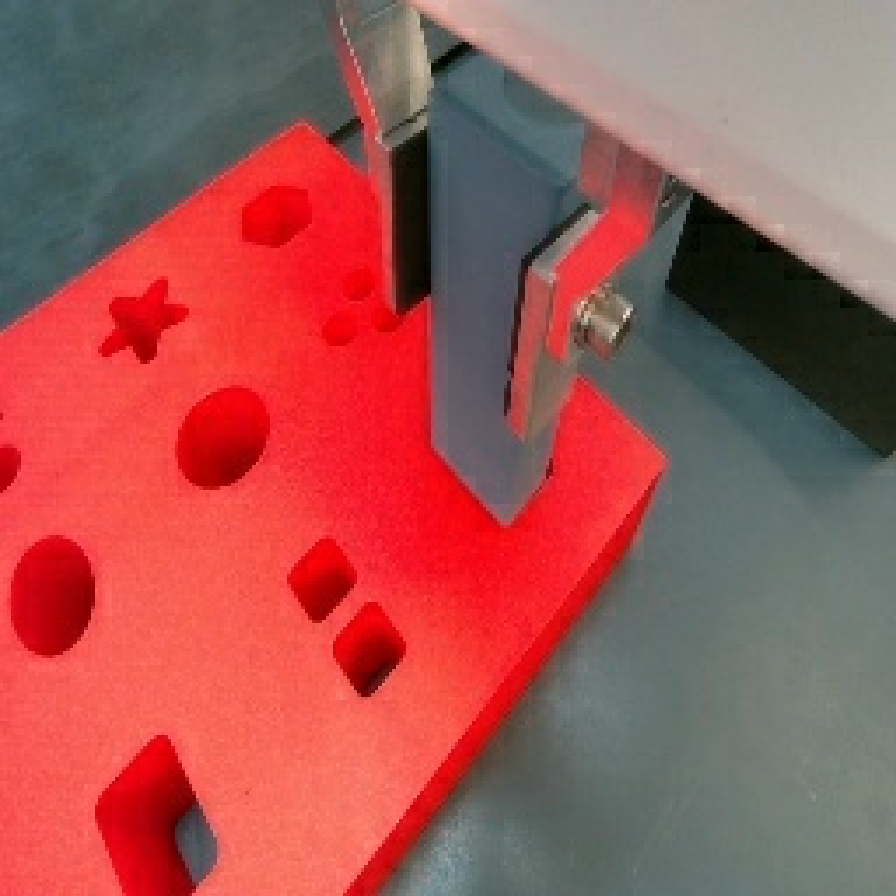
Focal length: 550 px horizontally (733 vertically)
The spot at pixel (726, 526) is 0.0 centimetres above the work surface.
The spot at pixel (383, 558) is 5.0 centimetres above the work surface.
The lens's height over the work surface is 21.9 centimetres.
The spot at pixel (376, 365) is 4.9 centimetres above the work surface.
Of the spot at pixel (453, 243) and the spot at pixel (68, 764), the spot at pixel (453, 243) is higher.
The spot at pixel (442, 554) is 5.0 centimetres above the work surface.
